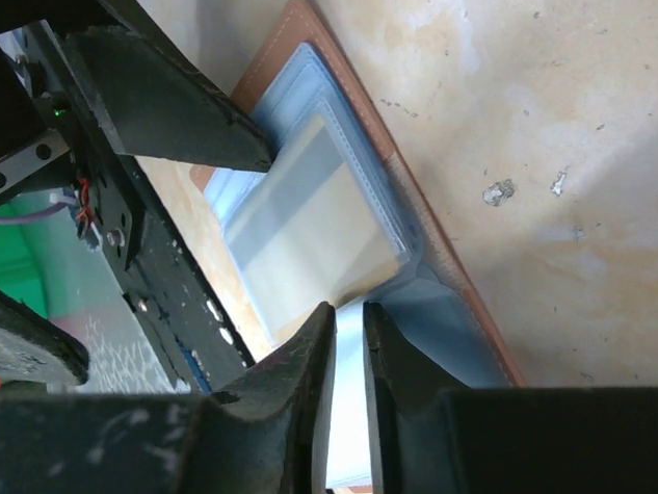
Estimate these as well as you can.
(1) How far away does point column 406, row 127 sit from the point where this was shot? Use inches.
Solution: ~5 in
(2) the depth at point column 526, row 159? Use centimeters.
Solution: ~10 cm
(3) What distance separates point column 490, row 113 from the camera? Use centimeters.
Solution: ~10 cm
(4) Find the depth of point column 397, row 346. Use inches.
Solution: ~4 in
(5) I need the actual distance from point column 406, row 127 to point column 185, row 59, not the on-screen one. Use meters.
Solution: ~0.08 m
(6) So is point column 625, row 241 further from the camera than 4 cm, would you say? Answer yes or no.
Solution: yes
